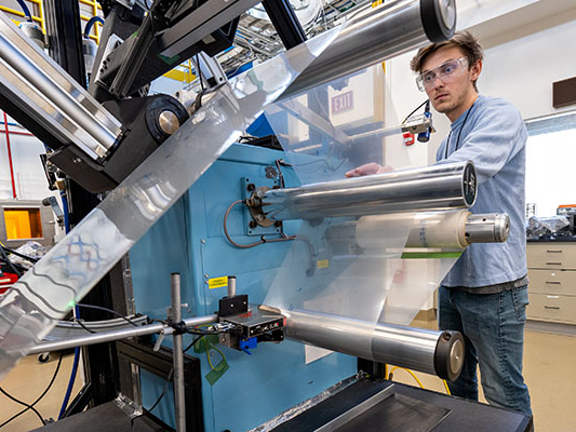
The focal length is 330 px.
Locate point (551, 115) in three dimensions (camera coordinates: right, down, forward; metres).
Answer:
(2.33, -0.92, 3.38)

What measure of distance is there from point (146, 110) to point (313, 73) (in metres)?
0.34

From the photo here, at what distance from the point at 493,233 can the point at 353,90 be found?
1.75 feet

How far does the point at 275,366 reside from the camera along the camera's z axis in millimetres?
971

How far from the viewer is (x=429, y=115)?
4.16ft

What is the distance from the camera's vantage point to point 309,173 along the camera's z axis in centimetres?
95

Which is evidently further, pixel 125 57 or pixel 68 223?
pixel 68 223

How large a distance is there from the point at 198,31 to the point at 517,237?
42.1 inches

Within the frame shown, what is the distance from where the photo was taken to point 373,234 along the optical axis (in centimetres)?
93

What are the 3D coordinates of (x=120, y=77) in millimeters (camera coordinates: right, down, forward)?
(-343, -283, 633)

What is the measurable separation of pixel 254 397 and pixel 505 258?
2.71 feet

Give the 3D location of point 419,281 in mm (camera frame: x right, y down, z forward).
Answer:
(350, 179, 974)

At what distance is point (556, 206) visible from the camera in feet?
12.3

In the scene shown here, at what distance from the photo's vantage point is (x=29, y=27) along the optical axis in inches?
31.5

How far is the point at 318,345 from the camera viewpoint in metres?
0.71

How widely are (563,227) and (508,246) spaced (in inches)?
113

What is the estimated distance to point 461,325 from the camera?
1.26 meters

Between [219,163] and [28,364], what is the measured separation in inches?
105

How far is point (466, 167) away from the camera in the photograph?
0.71 m

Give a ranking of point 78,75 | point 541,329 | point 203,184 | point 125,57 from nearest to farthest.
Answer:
point 125,57
point 203,184
point 78,75
point 541,329

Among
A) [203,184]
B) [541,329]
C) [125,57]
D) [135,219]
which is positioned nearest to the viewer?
[135,219]

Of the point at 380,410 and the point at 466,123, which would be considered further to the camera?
the point at 466,123

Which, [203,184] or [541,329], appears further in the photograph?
[541,329]
